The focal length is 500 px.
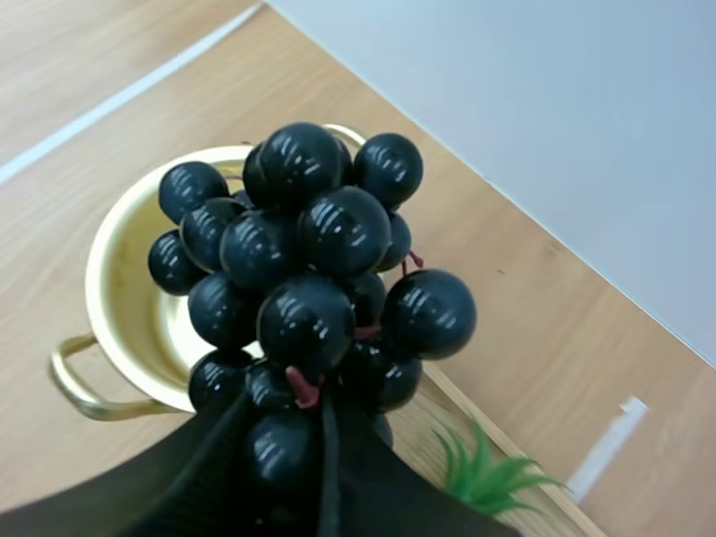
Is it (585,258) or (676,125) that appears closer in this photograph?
(676,125)

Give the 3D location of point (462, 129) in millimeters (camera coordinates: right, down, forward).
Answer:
(84, -112, 404)

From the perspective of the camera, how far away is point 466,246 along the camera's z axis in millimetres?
383

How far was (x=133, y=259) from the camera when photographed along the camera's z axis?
0.302m

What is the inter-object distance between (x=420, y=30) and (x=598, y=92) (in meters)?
0.143

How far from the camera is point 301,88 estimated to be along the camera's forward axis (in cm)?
43.1

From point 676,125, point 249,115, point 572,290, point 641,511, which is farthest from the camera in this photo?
point 249,115

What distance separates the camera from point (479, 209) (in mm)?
397

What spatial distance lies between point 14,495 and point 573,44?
43.8 centimetres

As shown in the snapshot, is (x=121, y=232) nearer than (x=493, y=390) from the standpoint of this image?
Yes

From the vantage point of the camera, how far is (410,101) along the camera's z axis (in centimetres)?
43.1

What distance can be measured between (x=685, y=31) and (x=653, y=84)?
0.030 meters

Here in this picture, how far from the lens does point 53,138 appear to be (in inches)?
15.42

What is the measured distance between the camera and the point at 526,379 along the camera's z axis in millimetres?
345

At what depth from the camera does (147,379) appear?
25.6cm

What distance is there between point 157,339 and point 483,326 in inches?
8.69

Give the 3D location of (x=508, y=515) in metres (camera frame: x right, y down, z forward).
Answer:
(0.091, 0.150, 0.302)
